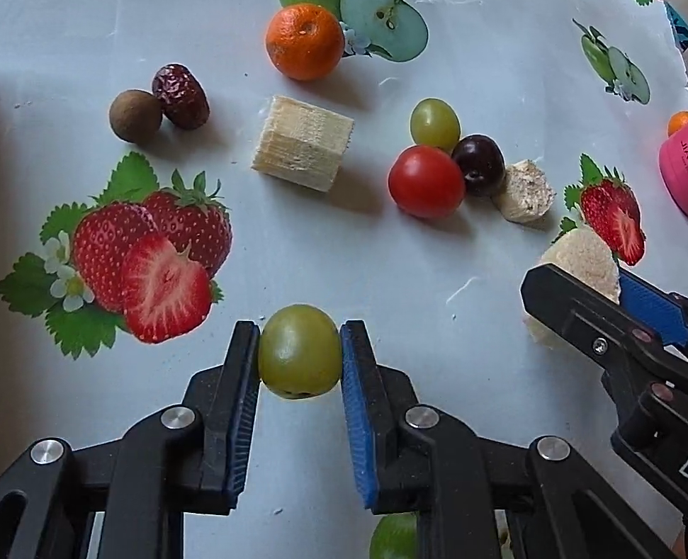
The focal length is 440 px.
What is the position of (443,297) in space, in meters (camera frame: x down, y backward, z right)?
(0.008, -0.181, 0.042)

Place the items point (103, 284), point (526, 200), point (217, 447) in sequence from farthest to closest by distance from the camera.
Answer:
point (526, 200) > point (103, 284) > point (217, 447)

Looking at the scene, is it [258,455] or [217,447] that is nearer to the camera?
[217,447]

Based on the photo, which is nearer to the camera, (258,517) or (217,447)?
(217,447)

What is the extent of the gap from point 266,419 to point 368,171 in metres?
0.111

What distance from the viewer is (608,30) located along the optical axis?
30.4 cm

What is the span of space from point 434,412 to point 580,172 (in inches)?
8.35

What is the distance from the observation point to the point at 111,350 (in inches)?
5.27

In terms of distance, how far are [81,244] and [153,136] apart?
5.3 cm

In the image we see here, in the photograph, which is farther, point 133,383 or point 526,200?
point 526,200

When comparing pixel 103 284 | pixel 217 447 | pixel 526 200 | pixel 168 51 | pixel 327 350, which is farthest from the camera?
pixel 526 200

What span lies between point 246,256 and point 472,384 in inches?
4.13

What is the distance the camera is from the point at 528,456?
2.98 inches

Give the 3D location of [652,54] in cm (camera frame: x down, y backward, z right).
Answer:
(-21.2, -32.2, 33.0)

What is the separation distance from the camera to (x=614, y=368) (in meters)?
0.107

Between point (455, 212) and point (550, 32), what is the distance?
0.199 meters

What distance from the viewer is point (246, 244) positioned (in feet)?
0.526

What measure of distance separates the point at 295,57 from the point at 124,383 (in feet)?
0.476

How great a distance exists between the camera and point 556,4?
11.07 inches

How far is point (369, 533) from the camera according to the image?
142mm

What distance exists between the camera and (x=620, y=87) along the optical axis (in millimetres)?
283

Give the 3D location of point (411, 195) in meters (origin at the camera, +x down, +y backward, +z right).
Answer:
(-0.033, -0.171, 0.027)

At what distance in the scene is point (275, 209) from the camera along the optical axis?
0.168m
